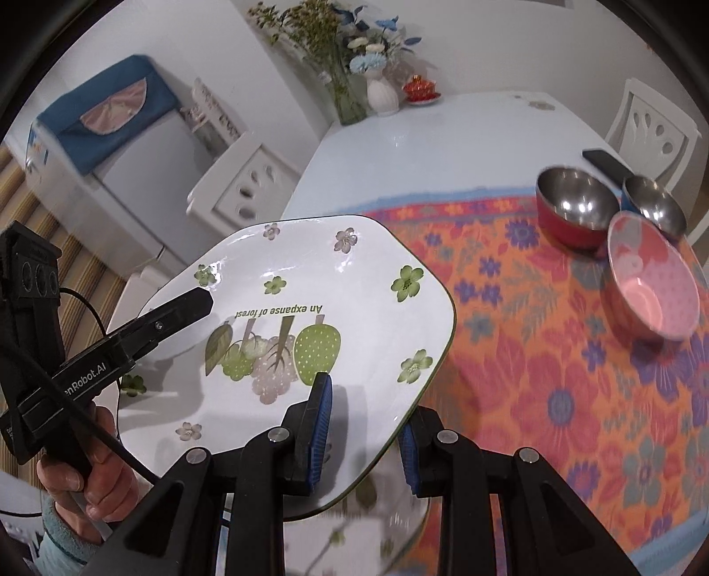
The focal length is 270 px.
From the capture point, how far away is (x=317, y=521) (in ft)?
0.691

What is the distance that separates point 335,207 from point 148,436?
46.2 centimetres

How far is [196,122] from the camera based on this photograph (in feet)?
2.106

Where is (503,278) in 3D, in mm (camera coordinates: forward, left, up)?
(282, -169, 41)

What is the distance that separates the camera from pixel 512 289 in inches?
10.66

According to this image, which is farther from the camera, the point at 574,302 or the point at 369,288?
the point at 574,302

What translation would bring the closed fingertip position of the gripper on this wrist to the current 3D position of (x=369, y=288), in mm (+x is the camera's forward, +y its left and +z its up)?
(23, -6, 51)

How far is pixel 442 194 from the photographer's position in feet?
1.286

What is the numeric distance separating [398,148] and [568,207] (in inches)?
15.97

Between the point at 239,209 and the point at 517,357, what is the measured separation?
2.002 ft

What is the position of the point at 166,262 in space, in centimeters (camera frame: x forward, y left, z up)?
(81.0, 69.5, 19.3)

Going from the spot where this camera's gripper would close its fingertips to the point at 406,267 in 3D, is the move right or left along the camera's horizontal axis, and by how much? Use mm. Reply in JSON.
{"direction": "right", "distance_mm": 25}

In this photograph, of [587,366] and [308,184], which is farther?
[308,184]

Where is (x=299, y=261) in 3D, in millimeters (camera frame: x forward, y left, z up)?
(182, 39, 37)

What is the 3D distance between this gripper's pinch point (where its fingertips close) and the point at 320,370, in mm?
24

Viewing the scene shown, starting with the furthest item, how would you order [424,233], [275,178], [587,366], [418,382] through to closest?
1. [275,178]
2. [424,233]
3. [587,366]
4. [418,382]

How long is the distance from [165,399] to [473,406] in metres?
0.254

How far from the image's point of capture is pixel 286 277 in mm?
182

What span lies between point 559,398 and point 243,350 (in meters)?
0.272

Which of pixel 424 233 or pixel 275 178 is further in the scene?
pixel 275 178

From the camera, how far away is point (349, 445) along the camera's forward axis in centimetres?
10.2

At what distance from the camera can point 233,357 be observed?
0.528 feet

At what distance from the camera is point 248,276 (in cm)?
18.7

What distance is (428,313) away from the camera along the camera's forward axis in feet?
0.396

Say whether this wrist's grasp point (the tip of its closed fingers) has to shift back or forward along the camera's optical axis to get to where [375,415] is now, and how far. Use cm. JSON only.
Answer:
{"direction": "back", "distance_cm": 2.3}

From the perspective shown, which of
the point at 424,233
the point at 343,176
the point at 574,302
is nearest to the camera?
the point at 574,302

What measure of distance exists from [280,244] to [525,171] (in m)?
0.437
